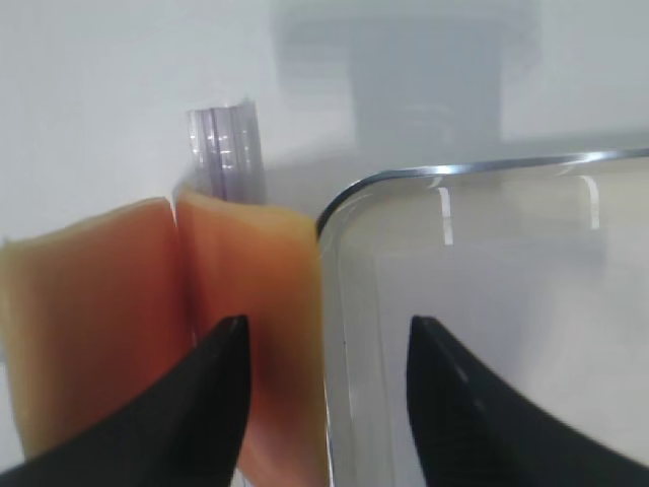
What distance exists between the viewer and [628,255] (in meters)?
0.18

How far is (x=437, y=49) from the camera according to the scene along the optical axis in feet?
0.53

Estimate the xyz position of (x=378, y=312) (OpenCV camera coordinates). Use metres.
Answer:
(0.020, 0.034, 0.185)

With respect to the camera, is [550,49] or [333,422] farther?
[333,422]

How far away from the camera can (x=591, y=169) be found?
0.17 m

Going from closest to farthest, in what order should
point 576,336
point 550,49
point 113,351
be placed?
point 113,351 < point 550,49 < point 576,336

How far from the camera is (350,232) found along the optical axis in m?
0.18

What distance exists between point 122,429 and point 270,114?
115mm

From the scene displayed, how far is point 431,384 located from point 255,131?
103 millimetres

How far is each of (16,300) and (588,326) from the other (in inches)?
7.24

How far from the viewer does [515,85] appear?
0.16 metres

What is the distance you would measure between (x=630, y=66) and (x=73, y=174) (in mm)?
188

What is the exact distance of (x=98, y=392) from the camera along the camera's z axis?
0.10 m

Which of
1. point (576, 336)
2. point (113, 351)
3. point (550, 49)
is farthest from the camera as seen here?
point (576, 336)

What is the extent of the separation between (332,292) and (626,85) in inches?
4.74

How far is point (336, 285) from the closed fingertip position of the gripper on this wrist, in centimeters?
6.0

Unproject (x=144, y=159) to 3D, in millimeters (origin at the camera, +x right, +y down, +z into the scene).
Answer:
(-61, -21, 169)

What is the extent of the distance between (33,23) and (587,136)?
0.605 feet

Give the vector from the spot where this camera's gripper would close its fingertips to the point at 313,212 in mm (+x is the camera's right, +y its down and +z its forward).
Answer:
(-5, -31, 53)

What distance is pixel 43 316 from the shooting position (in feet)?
0.28

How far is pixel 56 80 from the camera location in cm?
16.3

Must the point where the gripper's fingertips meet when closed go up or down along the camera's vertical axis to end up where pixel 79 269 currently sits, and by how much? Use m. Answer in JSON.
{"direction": "up", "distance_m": 0.019}

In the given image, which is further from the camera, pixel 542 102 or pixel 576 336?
pixel 576 336

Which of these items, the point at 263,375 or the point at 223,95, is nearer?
the point at 263,375

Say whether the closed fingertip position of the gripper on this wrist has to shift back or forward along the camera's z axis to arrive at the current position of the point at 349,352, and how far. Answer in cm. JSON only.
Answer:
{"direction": "forward", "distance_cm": 6.5}

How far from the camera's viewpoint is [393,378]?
192mm

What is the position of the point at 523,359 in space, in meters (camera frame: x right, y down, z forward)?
(0.075, 0.052, 0.190)
